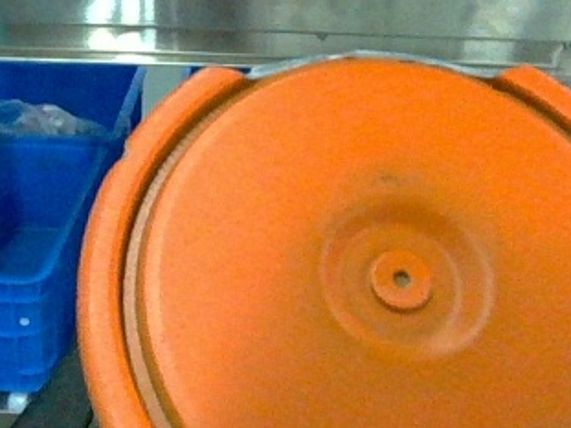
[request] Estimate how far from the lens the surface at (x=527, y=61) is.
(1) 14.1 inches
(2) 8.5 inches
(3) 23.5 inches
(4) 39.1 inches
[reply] 3
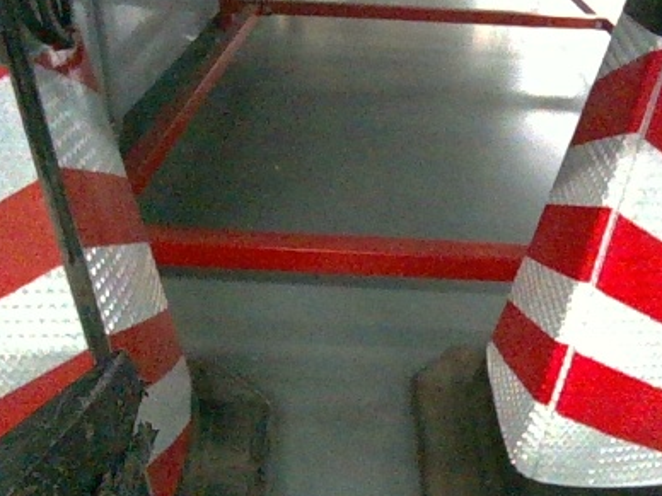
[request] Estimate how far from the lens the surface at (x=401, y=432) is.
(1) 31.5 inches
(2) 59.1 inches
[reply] 1
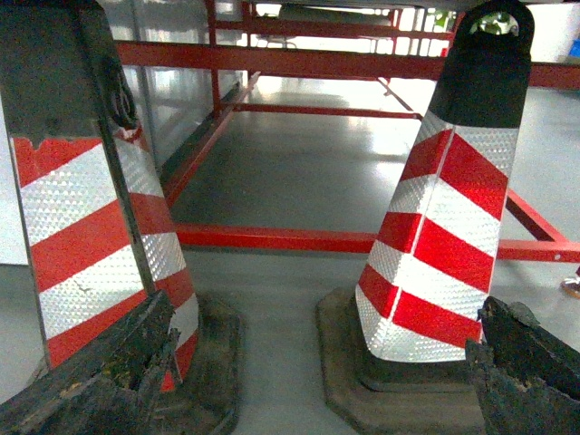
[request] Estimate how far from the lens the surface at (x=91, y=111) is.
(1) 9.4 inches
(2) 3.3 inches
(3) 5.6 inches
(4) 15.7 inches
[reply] 4
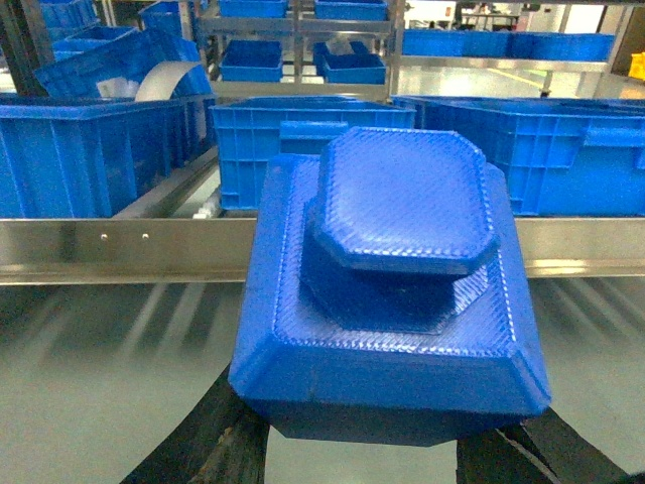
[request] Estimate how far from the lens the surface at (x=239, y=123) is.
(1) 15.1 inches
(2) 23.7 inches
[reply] 2
